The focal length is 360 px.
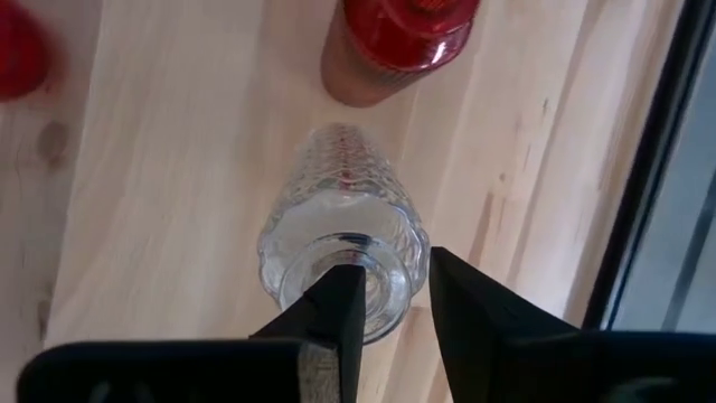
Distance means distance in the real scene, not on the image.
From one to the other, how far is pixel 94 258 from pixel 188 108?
11.1 cm

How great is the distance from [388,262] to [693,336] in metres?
0.073

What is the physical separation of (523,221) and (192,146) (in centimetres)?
27.7

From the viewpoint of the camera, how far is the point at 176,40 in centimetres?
21.7

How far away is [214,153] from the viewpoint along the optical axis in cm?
23.0

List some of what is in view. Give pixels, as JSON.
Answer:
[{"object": "clear textured vase", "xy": [340, 234]}]

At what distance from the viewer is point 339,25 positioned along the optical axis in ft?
0.477

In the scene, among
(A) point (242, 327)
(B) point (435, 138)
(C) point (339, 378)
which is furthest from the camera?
(B) point (435, 138)

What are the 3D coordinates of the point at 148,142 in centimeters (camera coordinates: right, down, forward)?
(-13.3, -3.7, 22.2)

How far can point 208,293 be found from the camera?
24.2 cm

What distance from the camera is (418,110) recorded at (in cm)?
29.6

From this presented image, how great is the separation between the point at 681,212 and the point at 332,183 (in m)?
0.401

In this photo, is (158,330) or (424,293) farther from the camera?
(424,293)

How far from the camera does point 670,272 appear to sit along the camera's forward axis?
362 mm

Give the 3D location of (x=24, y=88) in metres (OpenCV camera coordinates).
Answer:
(-0.217, -0.072, 0.229)

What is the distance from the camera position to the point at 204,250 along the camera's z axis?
237mm

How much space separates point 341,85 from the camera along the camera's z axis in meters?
0.200
